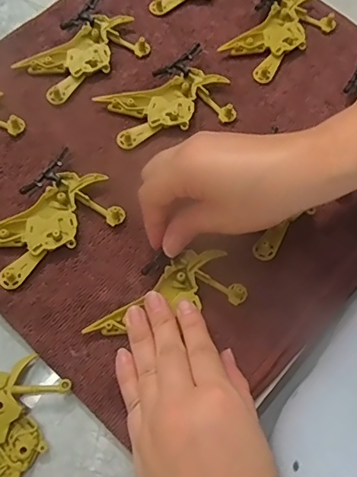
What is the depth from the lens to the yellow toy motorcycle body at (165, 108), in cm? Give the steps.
Edges: (110, 110), (229, 79)
Actual span across the line of sight ≈ 9.9 cm
Span in pixels = √((229 - 110)² + (110 - 79)²) = 123 px
Focal length ≈ 470 px
Distance from the camera = focal length × actual span / span in pixels = 470 × 9.9 / 123 = 37.8 cm
